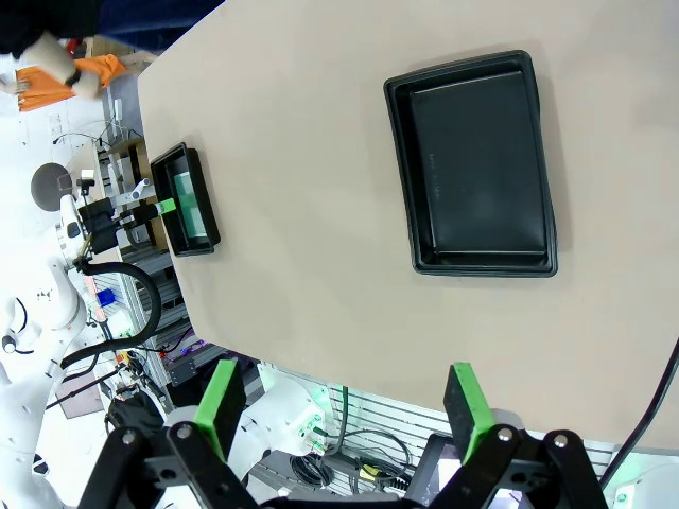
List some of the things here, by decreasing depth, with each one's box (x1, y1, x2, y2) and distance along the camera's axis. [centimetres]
- blue plastic object: [97, 288, 116, 308]; 165.5 cm
- black plastic tray: [151, 143, 221, 257]; 67.2 cm
- black plastic tray: [384, 51, 557, 277]; 32.3 cm

